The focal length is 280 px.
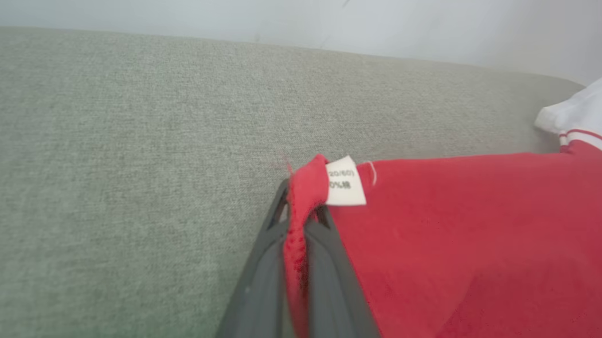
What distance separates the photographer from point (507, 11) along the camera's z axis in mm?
495

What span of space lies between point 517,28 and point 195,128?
654 mm

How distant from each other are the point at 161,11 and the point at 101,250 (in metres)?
0.351

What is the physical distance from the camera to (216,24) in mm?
376

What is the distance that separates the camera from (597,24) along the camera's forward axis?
0.578 metres

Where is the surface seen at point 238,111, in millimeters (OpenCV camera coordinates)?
(-39, -35, 173)

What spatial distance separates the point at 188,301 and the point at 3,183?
0.295 feet

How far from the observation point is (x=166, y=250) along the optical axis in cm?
10.4

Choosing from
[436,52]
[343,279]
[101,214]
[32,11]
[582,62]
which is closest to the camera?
[343,279]

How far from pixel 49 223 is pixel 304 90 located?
0.174m

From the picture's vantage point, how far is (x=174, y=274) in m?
0.099

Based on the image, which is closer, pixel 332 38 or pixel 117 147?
pixel 117 147

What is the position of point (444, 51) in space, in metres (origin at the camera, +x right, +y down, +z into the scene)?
(0.267, -0.220, 0.526)

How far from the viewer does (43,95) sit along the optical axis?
14.1 centimetres

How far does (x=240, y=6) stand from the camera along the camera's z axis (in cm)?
36.9

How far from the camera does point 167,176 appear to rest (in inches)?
4.96

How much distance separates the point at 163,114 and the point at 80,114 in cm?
4.0

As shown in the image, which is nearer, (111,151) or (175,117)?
(111,151)

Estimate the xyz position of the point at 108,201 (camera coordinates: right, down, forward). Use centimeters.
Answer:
(-7.9, 1.3, 11.0)

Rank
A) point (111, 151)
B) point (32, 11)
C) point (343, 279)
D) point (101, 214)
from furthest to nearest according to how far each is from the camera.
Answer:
point (32, 11) > point (111, 151) > point (101, 214) > point (343, 279)

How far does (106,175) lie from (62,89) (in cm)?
7.4

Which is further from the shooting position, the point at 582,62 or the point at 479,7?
the point at 582,62

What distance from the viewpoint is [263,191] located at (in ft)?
0.445
